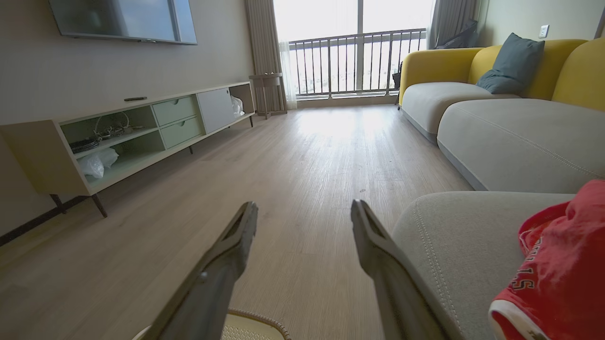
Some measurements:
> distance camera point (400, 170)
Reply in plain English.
The z-distance from the camera to point (400, 170) is 1.31 m.
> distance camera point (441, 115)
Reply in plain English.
The z-distance from the camera to point (441, 115) is 1.46 m.
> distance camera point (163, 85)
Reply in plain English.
The z-distance from the camera to point (163, 85) is 1.83 m.
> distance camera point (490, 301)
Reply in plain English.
The z-distance from the camera to point (490, 301) is 0.24 m.
